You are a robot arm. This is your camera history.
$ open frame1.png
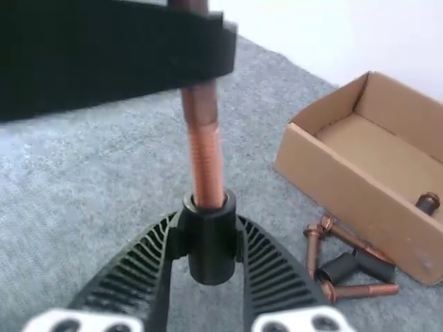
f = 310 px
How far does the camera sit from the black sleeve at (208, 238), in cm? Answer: 11.9 centimetres
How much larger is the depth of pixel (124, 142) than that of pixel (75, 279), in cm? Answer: 10.9 centimetres
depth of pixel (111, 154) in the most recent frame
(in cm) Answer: 35.1 centimetres
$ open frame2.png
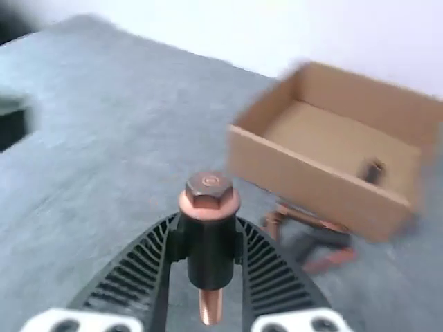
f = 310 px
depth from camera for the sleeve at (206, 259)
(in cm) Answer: 12.1 centimetres
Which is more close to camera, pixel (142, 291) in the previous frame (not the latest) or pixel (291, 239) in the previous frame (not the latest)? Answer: Pixel (142, 291) in the previous frame (not the latest)
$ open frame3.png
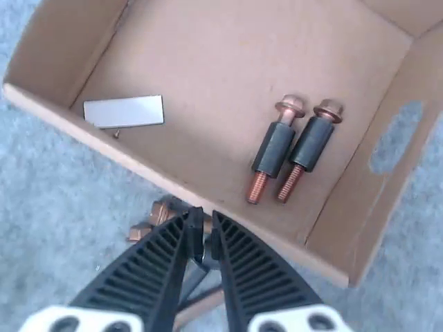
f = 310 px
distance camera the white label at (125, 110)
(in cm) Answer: 20.4 centimetres
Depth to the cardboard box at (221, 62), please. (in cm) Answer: 21.4 centimetres
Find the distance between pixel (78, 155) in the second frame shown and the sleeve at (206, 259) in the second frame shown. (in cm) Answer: 32.8 centimetres
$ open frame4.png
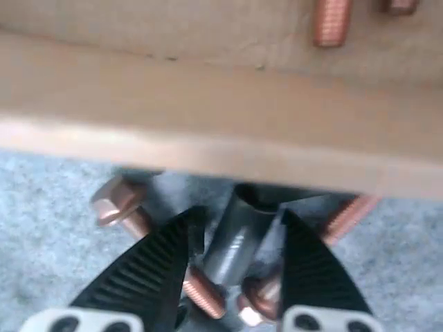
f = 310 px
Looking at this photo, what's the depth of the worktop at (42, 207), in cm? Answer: 11.4 centimetres
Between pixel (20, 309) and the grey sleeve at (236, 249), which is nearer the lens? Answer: The grey sleeve at (236, 249)
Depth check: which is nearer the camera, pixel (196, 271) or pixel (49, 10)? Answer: Pixel (49, 10)
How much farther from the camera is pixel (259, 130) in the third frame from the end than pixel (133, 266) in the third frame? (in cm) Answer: 30.8 centimetres
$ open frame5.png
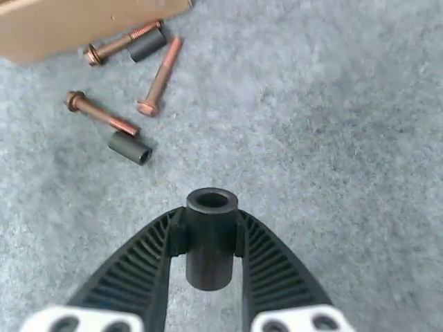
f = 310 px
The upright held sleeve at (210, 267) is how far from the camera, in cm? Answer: 12.4 centimetres
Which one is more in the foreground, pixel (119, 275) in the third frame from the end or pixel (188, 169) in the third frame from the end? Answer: Pixel (119, 275) in the third frame from the end
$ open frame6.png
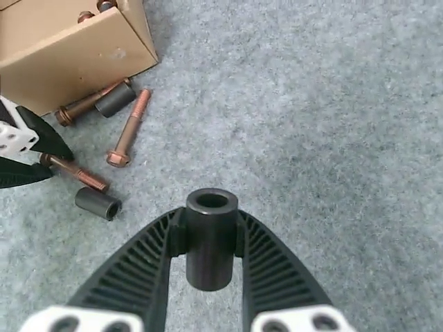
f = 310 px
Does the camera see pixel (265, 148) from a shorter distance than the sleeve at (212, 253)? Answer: Nope
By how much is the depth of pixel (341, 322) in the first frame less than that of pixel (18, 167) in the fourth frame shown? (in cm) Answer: 3.3 centimetres
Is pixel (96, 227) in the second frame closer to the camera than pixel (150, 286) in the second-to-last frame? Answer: Nope
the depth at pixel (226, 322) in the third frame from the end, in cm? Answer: 13.8 centimetres
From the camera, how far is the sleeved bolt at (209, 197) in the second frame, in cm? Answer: 11.0 centimetres
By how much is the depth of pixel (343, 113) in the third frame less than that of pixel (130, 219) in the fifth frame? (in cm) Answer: 5.1 centimetres
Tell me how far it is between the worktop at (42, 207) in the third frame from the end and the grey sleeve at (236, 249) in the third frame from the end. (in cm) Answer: 7.2 centimetres
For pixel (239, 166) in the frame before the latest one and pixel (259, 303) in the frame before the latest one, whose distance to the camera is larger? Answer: Pixel (239, 166) in the frame before the latest one
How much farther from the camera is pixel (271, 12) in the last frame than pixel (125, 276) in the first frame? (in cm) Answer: 19.8 centimetres
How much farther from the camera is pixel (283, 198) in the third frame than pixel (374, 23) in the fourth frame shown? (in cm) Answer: 12.2 centimetres
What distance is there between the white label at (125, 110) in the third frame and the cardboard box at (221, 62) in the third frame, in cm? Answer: 7.2 centimetres
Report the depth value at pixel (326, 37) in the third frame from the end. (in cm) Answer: 8.0 centimetres
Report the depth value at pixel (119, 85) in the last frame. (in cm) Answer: 28.1 centimetres
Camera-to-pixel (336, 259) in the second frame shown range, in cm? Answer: 28.6 centimetres
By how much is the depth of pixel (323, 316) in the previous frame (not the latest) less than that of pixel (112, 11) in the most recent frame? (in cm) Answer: 15.9 centimetres
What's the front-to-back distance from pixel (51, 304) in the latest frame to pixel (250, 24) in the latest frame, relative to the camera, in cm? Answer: 4.5 centimetres
